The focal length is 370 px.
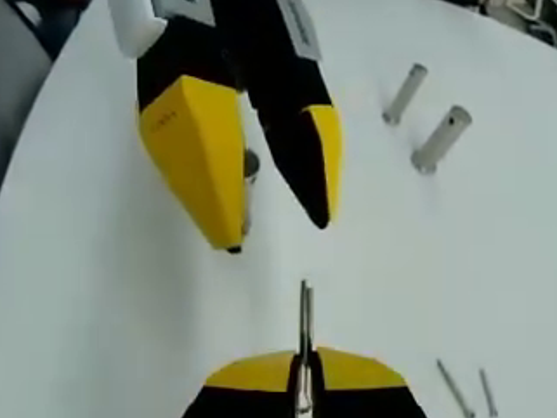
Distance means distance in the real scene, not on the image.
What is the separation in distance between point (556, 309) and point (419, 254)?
0.157m

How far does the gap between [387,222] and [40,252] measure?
23.9 cm

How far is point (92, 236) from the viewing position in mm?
209

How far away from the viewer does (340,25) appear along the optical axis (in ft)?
1.272

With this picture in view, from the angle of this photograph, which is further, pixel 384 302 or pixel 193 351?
pixel 384 302

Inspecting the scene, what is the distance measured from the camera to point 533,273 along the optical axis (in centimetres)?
26.4

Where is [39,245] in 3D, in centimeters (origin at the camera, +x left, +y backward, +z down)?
(15.3, -19.7, 2.5)

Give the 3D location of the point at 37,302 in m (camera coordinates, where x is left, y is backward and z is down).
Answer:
(0.145, -0.180, 0.058)

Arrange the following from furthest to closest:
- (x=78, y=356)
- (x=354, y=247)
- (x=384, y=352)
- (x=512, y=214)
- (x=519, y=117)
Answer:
(x=519, y=117) > (x=512, y=214) > (x=354, y=247) > (x=384, y=352) > (x=78, y=356)

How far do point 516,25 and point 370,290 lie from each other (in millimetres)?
2965

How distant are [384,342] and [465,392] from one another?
0.073 meters

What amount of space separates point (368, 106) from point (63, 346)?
1.004 ft

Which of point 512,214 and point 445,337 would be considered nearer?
point 445,337

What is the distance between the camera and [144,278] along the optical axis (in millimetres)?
205

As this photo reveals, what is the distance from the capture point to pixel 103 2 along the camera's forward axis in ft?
1.088

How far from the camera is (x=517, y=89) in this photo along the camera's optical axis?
422 millimetres

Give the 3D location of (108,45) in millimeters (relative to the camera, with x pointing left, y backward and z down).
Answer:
(164, -296, -152)

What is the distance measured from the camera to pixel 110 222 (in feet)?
0.710

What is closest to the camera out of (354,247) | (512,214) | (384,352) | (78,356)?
(78,356)

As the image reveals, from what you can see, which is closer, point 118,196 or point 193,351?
point 193,351

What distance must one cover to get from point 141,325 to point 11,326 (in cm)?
8.6

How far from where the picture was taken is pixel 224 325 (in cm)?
20.2

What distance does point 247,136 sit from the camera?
27.3 cm
